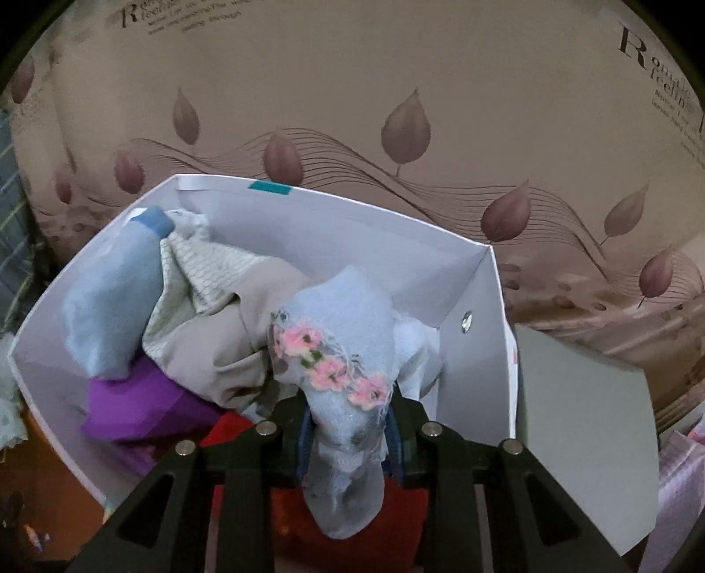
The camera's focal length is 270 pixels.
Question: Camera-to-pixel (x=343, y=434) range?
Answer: Roughly 8.9 cm.

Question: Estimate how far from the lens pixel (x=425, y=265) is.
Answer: It's about 21.2 cm away.

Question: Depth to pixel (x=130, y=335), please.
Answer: I'd estimate 11.0 cm.

